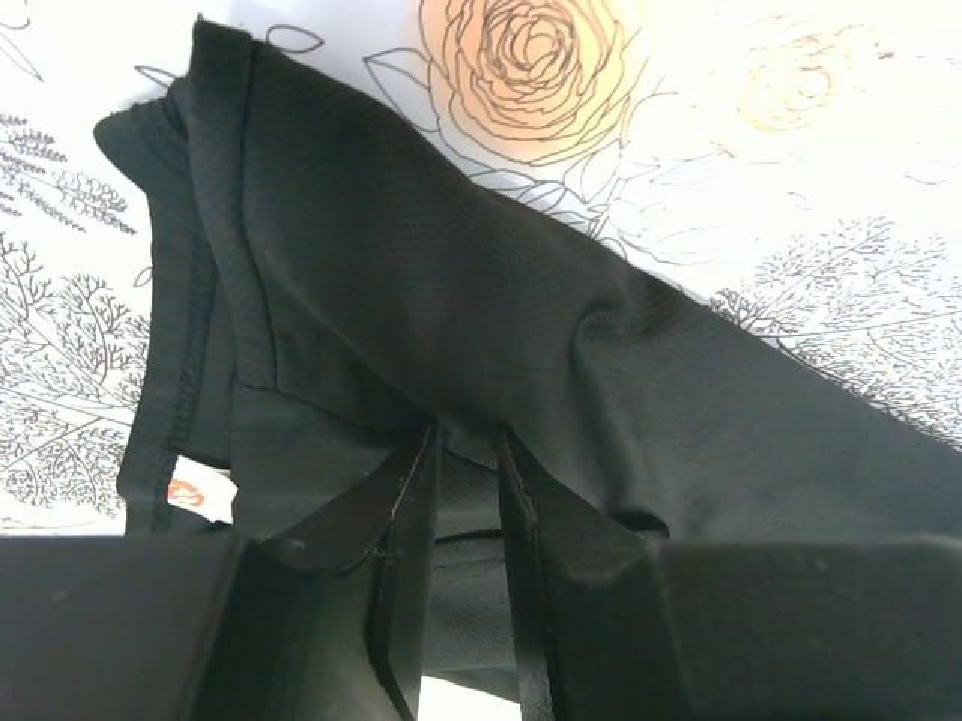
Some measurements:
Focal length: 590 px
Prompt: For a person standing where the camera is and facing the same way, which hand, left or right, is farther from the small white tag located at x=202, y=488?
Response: Right.

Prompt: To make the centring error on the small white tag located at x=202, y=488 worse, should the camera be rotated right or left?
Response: Right.

